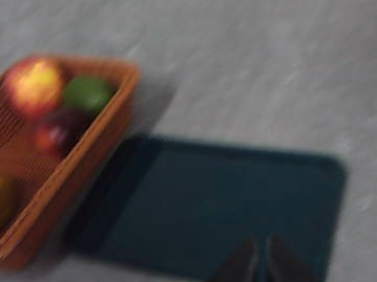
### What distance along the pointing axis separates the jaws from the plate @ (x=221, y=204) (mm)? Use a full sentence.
Moving straight along its axis, the tool tip reaches the level of the plate @ (x=221, y=204) after 320 mm.

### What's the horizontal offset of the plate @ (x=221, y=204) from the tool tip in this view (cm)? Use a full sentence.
The sideways correction needed to align the end effector with the plate @ (x=221, y=204) is 3.9 cm to the left.

